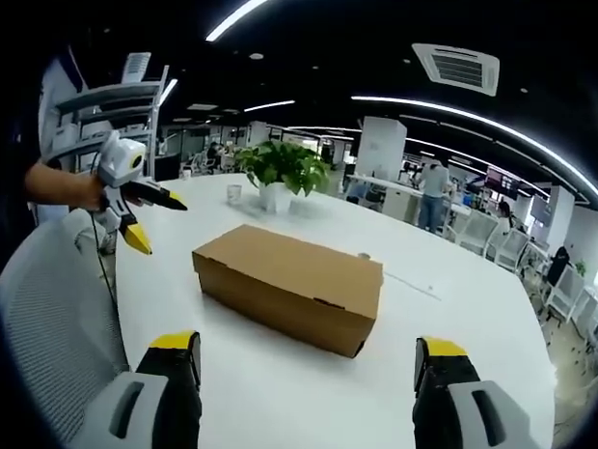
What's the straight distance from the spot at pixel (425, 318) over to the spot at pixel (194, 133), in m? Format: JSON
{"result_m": 7.19}
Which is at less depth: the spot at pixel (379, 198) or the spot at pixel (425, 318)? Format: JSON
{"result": "spot at pixel (425, 318)"}
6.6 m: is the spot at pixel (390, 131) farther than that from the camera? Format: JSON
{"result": false}
